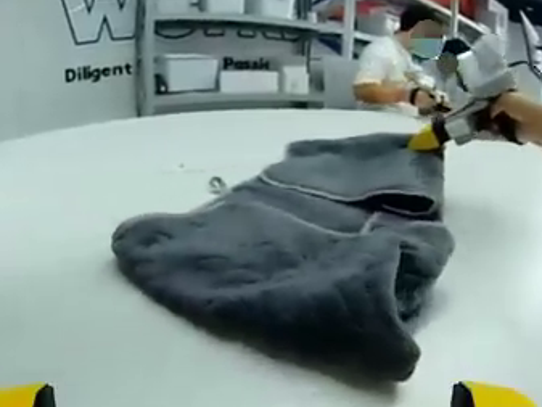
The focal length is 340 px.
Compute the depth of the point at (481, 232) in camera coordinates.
37.5 centimeters

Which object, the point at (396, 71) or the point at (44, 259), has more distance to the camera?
the point at (396, 71)

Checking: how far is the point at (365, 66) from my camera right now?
153.7 centimeters

